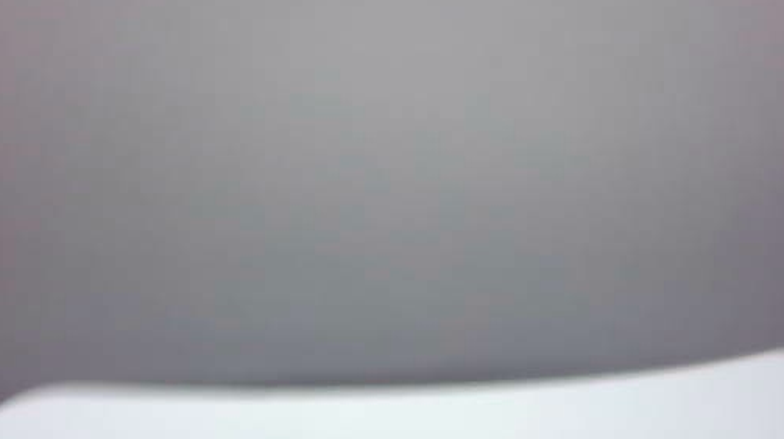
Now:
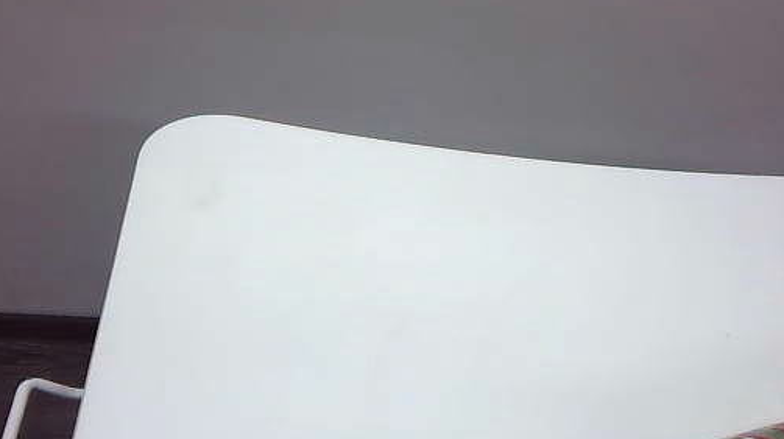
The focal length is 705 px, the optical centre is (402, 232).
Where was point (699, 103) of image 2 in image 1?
[541, 311]
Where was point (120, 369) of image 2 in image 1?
out of view
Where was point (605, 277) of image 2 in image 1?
out of view
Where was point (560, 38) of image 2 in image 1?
[405, 269]
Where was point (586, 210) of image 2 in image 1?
out of view
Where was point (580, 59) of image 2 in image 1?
[427, 286]
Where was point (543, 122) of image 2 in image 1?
[404, 344]
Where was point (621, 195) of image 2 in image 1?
[452, 427]
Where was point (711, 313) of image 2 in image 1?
out of view
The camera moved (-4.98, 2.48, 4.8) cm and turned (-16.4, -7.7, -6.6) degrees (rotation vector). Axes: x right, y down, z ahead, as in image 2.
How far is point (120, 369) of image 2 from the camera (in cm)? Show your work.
Match in image 1: out of view, so can't triangulate
Depth by eye ≈ 31.6 cm
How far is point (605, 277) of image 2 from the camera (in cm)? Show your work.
Match in image 1: out of view, so can't triangulate
Depth by eye ≈ 41.8 cm
